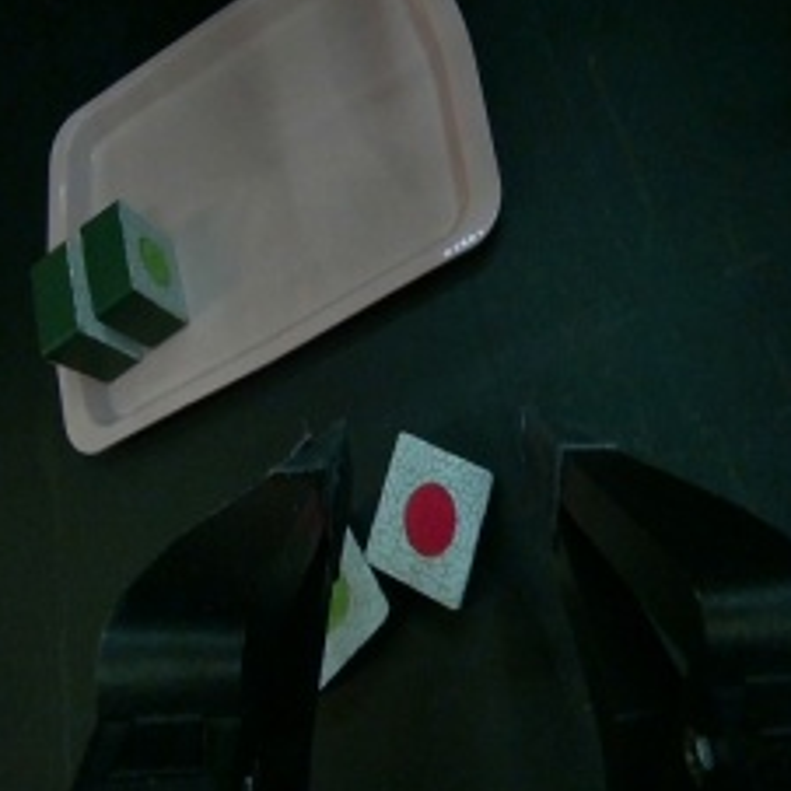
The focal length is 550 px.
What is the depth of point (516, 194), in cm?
22.4
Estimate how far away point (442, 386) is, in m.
0.22
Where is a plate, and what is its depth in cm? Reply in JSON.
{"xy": [316, 145], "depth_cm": 25.8}
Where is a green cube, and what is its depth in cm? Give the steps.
Pixel: (131, 267)
Opposite edges: (93, 283), (175, 266)
Size in pixels = √((175 - 93)² + (283 - 266)²) = 84 px
Physical size ≈ 3.6 cm
Distance from the camera = focal length · physical size / size in pixels = 550 · 3.6 / 84 = 23.6 cm
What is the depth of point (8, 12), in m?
0.36
